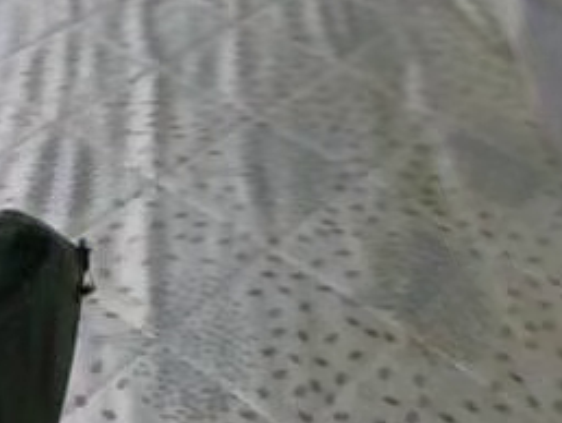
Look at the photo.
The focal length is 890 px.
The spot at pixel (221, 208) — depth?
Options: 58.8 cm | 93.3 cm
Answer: 58.8 cm
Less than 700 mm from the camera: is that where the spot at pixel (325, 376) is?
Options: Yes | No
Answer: Yes
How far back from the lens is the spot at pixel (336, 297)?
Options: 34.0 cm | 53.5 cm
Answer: 53.5 cm
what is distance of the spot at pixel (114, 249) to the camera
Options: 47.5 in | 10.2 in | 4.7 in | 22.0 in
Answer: 22.0 in
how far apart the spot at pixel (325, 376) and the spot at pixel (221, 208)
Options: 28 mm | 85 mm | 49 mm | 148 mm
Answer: 148 mm
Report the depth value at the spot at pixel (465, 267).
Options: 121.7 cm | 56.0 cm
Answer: 56.0 cm
